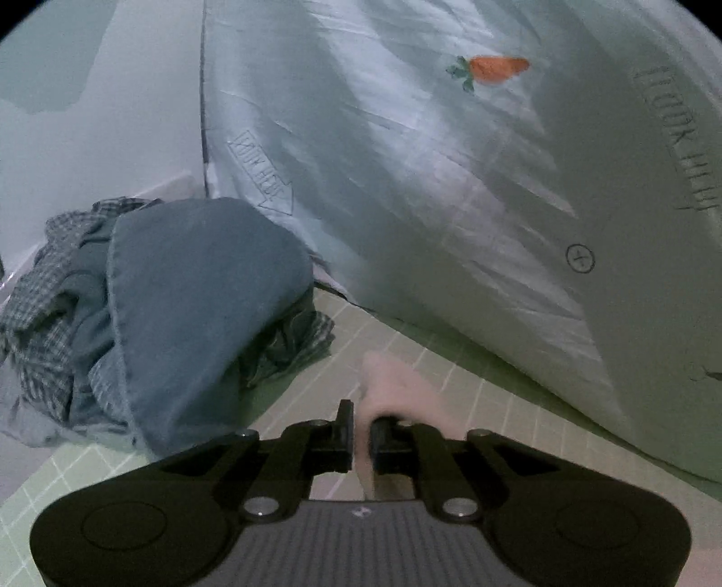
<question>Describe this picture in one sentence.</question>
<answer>A black gripper reaches over a surface with a grid pattern, with a pile of crumpled fabrics to the left and a shiny pale sheet bearing an orange carrot and faint arrow markings behind.</answer>
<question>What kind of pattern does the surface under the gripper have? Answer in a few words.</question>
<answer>A pale grid of light lines</answer>
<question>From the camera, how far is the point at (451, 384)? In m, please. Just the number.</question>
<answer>0.35</answer>
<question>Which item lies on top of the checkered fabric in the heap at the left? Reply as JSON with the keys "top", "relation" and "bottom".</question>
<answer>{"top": "blue-grey cloth", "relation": "on", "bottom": "checkered fabric"}</answer>
